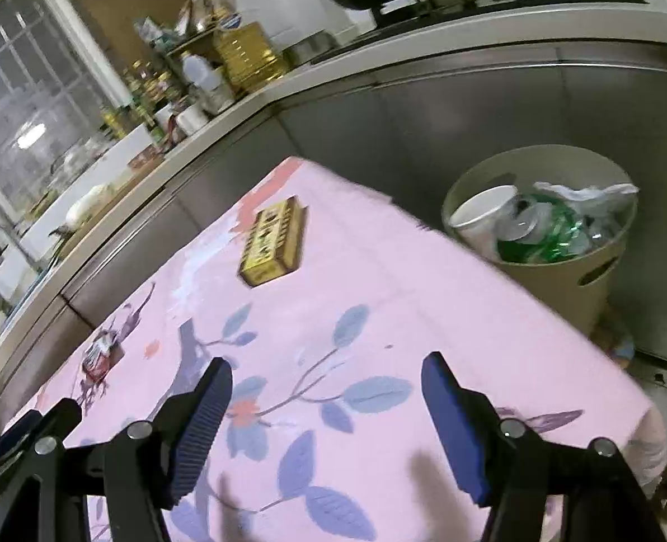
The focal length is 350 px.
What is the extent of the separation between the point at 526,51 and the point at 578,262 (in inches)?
13.42

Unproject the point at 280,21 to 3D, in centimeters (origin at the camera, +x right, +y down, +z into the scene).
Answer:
(-19.7, -96.3, 105.8)

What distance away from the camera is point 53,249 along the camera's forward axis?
92.4 centimetres

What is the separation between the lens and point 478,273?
233 mm

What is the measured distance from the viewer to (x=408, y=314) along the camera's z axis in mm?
246

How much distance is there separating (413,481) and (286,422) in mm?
104

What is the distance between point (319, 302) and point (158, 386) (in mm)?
205

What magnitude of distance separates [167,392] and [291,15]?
1336 mm

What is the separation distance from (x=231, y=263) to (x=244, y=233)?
2.36 inches

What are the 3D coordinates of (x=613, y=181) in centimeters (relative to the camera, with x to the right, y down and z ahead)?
(30.1, -9.7, 26.9)

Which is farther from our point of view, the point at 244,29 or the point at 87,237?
the point at 244,29

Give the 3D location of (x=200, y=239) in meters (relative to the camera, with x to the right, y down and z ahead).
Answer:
(-0.230, -0.055, 0.560)

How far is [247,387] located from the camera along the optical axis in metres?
0.269

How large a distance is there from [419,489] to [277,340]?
17.5 centimetres

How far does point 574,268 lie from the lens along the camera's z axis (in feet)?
0.756

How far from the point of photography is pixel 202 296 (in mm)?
408

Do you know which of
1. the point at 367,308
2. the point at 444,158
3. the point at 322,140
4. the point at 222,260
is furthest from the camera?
the point at 322,140

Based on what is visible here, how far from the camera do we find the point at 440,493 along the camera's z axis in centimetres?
15.4

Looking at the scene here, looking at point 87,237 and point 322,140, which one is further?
point 322,140

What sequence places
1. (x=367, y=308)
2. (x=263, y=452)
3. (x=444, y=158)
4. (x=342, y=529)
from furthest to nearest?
(x=444, y=158) → (x=367, y=308) → (x=263, y=452) → (x=342, y=529)

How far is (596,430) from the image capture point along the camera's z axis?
13.1cm

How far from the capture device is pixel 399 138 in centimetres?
67.5

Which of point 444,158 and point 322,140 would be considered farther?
point 322,140
